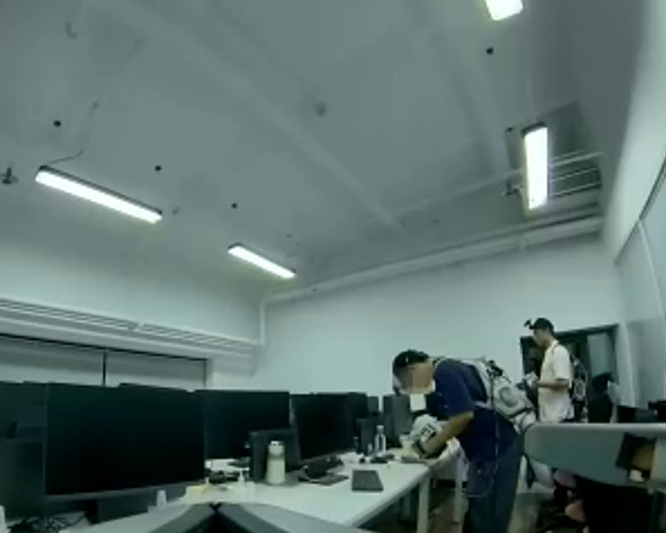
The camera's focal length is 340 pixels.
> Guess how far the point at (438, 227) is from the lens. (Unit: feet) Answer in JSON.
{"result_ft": 15.5}
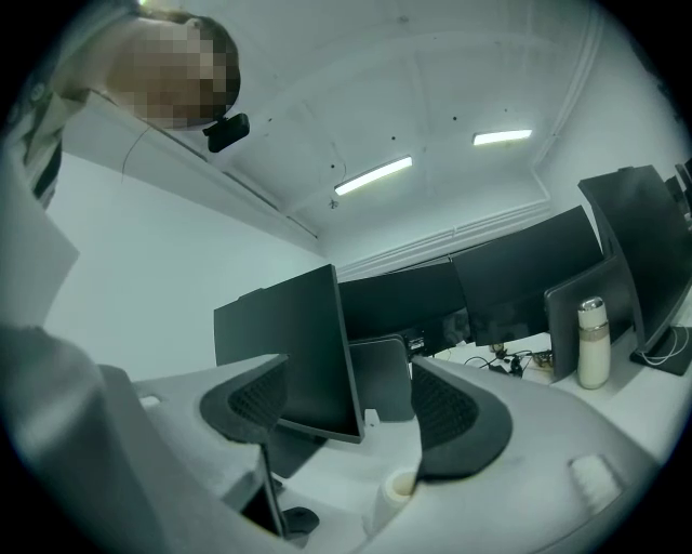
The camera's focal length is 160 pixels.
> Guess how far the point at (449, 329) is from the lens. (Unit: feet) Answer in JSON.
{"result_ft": 2.1}
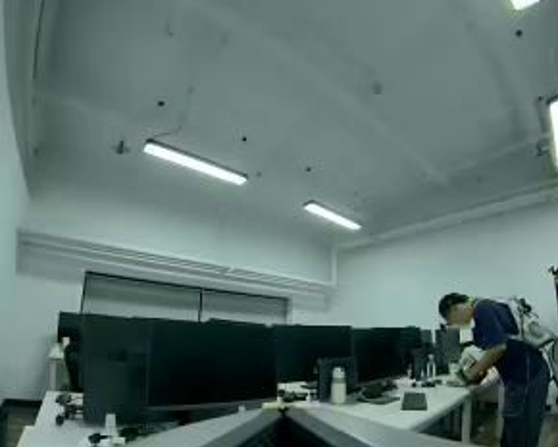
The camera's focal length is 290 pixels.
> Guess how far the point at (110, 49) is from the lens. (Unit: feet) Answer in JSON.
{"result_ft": 7.6}
